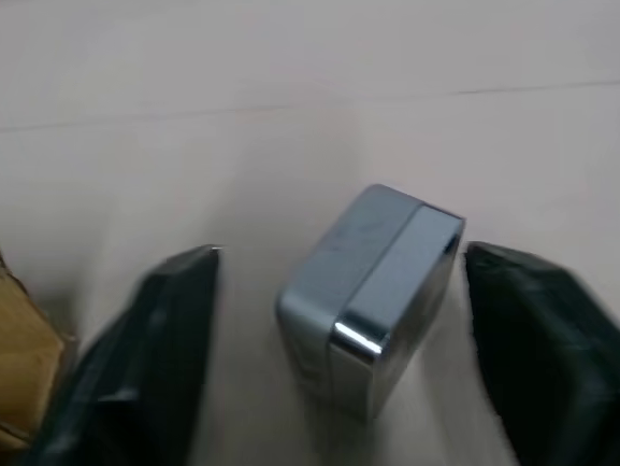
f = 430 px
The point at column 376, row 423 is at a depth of 3.7 in.
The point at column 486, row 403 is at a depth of 3.7 in.
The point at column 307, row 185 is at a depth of 5.7 in.
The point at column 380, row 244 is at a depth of 3.4 in.
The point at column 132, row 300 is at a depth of 3.0 in.
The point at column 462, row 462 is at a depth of 3.4 in.
